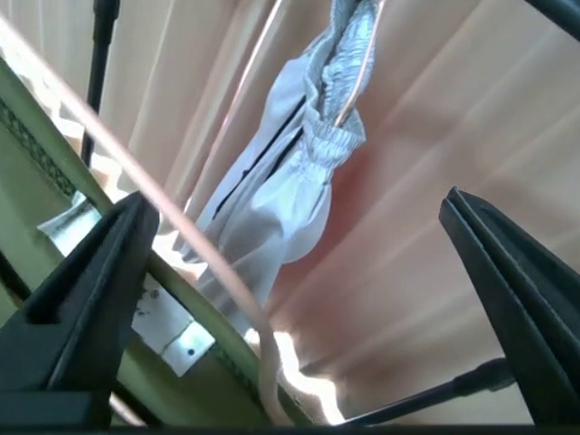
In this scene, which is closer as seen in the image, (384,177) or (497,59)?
(497,59)

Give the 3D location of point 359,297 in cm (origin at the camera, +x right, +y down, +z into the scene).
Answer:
(15.3, 17.9, 87.7)

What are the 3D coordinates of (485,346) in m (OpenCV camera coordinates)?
(0.371, 0.245, 0.758)

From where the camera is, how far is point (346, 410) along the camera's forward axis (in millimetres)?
1171

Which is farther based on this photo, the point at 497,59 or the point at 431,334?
the point at 431,334

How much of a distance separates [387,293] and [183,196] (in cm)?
60.9

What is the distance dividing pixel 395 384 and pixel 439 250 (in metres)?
0.460

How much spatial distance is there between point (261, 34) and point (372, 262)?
0.484 meters

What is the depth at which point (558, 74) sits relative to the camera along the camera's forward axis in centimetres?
45.9

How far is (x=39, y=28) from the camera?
3.301ft

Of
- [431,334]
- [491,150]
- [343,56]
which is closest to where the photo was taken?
[343,56]

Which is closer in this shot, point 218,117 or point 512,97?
point 512,97

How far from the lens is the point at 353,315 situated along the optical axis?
36.36 inches

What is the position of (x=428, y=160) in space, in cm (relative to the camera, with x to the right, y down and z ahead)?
(21.0, -8.7, 60.6)

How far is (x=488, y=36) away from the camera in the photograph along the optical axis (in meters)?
0.472

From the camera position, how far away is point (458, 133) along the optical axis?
55.8cm

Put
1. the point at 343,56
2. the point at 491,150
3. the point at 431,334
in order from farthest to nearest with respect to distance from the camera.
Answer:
1. the point at 431,334
2. the point at 491,150
3. the point at 343,56

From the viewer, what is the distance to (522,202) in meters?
0.570

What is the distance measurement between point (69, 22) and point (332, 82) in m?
0.845

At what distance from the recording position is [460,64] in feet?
1.656

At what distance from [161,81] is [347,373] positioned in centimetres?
88.8

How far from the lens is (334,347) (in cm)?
104.2

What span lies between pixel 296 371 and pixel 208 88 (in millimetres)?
861
